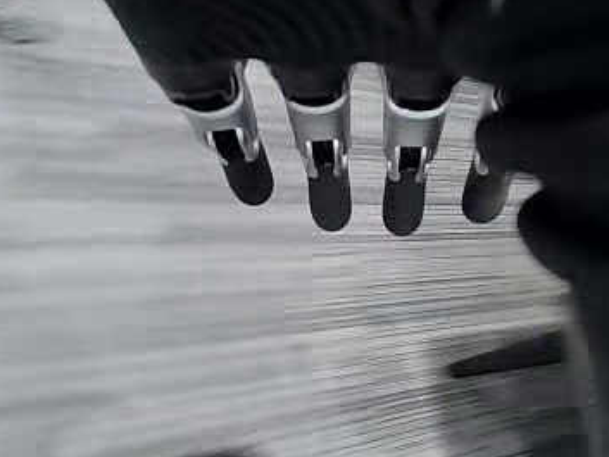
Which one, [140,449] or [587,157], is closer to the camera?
[587,157]

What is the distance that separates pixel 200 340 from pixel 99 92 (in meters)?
0.294

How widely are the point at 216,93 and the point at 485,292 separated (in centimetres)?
69.7

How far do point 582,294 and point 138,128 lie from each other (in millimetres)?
633

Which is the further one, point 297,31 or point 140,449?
point 140,449

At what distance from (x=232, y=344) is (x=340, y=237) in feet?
0.642

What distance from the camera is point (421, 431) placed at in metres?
0.646

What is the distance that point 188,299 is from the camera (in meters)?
0.600

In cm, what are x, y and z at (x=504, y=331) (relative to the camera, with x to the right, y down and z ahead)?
(29.1, 15.0, 74.5)

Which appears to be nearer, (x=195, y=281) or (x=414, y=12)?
(x=414, y=12)

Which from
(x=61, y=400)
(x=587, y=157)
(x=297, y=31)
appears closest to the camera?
(x=587, y=157)

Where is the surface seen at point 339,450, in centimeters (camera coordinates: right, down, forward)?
(3.8, 25.9, 60.0)

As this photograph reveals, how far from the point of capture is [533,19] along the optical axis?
0.180 ft

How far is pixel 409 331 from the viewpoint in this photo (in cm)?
68.6

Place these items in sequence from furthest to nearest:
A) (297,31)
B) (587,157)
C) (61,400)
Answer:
(61,400)
(297,31)
(587,157)

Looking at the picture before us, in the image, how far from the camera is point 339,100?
0.480 ft

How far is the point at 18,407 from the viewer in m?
0.518

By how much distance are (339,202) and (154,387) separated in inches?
17.31

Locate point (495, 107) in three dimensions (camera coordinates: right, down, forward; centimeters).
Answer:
(2.7, -1.7, 7.7)

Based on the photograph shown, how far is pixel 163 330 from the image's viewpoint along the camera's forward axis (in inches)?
22.87

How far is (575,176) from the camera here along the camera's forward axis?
0.060m

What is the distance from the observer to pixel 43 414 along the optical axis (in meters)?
0.522

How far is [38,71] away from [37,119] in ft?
0.182
